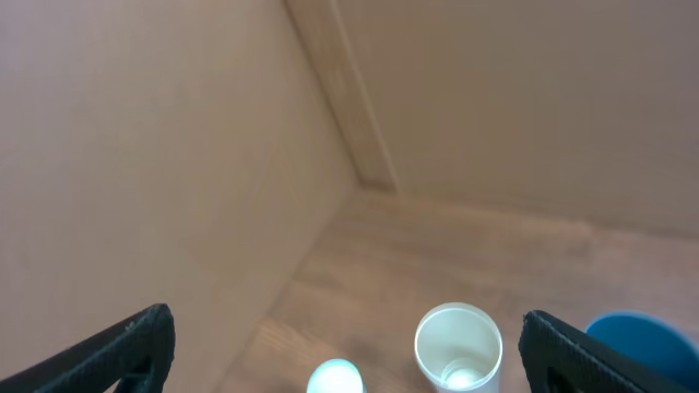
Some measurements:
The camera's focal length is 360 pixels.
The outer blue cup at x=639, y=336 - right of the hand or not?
yes
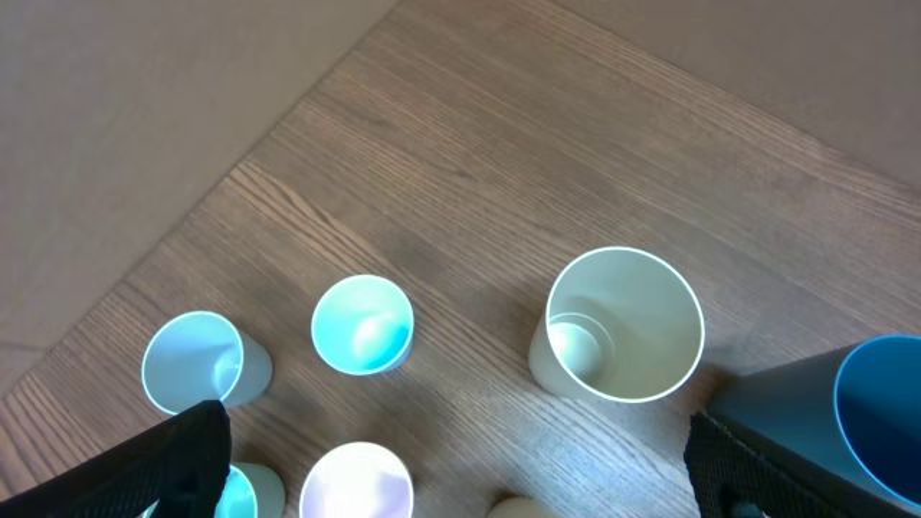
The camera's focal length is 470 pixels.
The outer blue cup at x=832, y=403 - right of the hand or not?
yes
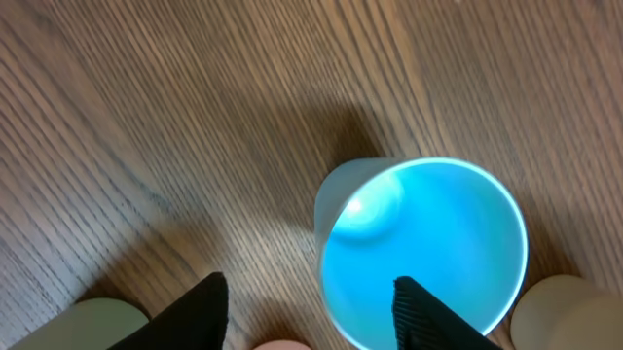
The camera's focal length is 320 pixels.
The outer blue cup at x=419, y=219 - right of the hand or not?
yes
